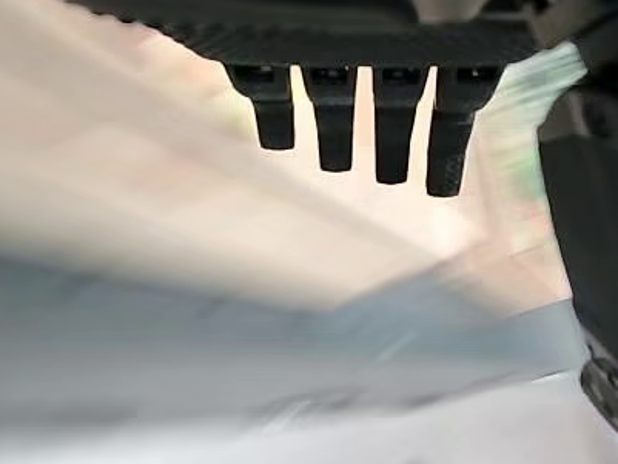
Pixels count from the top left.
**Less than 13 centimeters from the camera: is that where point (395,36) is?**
Yes.

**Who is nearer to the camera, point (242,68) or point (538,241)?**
point (242,68)

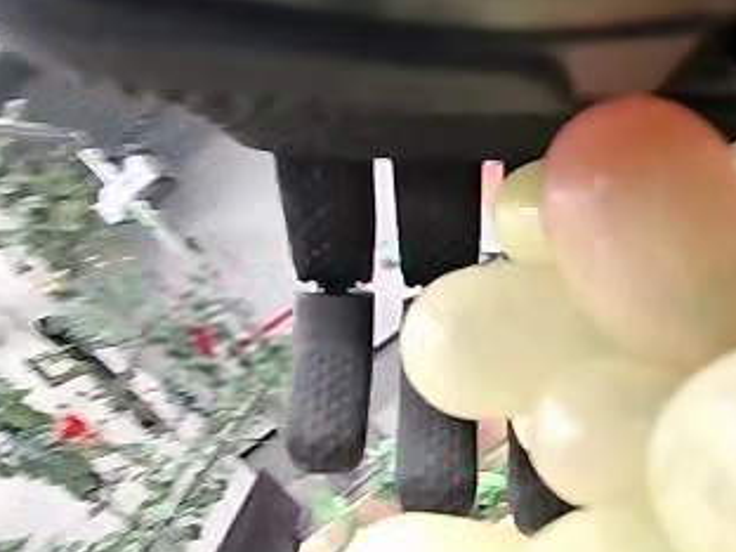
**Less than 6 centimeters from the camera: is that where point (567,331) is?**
No.

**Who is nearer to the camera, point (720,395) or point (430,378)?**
point (720,395)

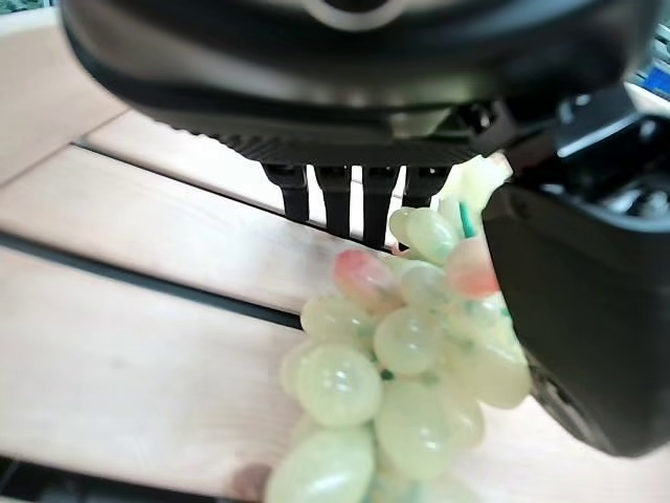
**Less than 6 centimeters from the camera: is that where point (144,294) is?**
No.

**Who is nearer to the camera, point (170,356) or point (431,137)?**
point (431,137)

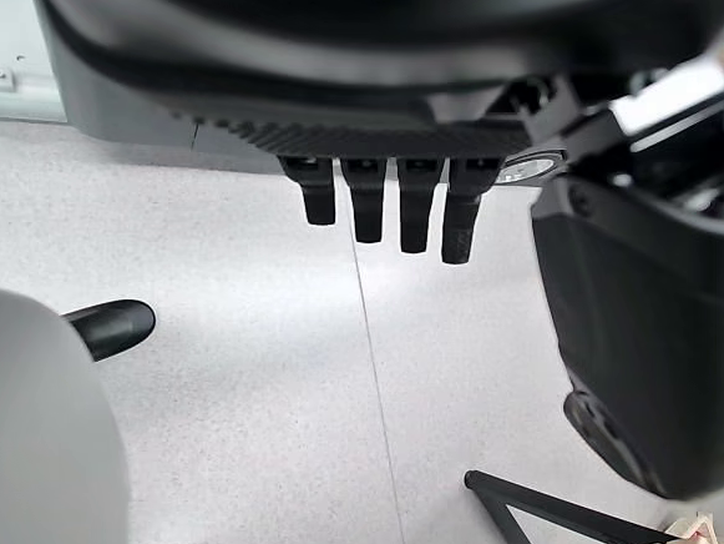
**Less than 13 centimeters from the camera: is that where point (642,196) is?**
Yes.

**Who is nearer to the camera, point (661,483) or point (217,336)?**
point (661,483)

